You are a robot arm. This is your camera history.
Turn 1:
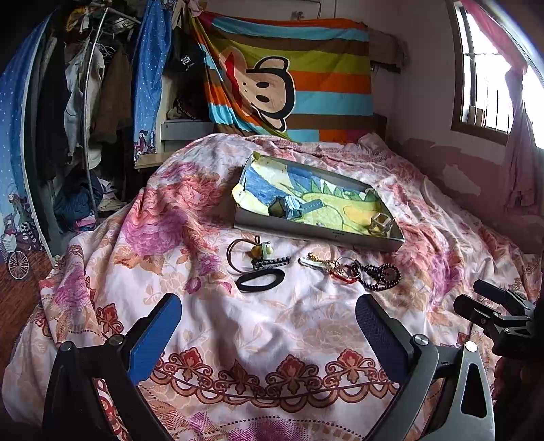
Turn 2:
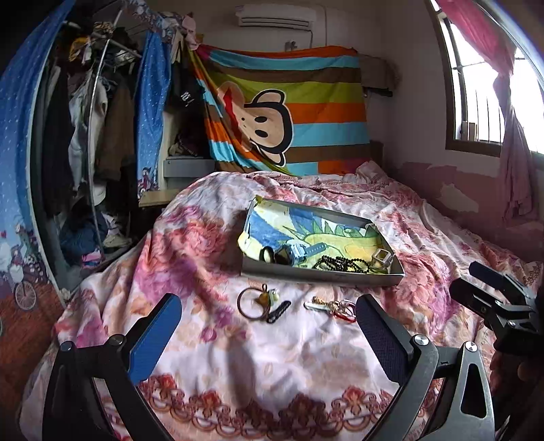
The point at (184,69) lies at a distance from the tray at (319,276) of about 1571 mm.
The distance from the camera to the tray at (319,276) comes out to 368 mm.
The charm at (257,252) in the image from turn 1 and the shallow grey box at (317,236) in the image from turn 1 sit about 121 mm from each other.
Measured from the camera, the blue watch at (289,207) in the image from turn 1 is 328 mm away.
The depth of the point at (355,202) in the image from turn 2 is 1035 mm.
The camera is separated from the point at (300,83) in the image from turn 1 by 1354 mm.
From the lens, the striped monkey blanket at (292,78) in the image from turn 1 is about 1321 mm away.
